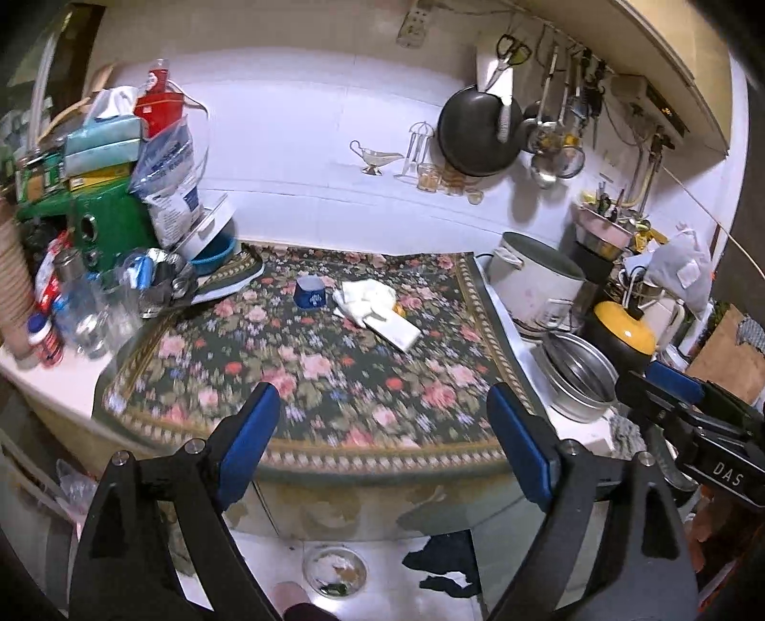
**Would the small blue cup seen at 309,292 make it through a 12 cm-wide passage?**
Yes.

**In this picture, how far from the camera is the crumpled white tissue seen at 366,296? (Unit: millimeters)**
It's about 560 mm away.

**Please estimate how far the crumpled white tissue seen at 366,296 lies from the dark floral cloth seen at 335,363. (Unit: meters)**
It comes to 0.150 m.

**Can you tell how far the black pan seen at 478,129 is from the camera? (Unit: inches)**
Close to 21.1 in.

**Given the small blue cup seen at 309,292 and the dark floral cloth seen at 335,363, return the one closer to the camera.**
Pretty sure it's the dark floral cloth.

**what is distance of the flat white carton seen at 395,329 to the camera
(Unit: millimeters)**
It's 536 mm away.

